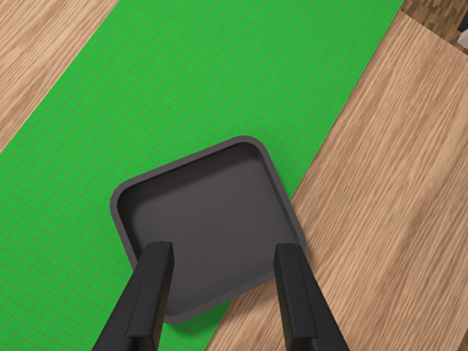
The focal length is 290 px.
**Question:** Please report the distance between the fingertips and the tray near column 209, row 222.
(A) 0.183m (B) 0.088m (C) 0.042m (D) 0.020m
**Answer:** (B) 0.088m

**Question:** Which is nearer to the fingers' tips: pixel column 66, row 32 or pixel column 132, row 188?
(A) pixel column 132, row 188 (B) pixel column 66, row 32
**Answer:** (A) pixel column 132, row 188

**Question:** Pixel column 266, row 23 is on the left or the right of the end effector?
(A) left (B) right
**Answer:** (B) right

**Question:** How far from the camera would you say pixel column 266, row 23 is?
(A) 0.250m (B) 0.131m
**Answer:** (A) 0.250m

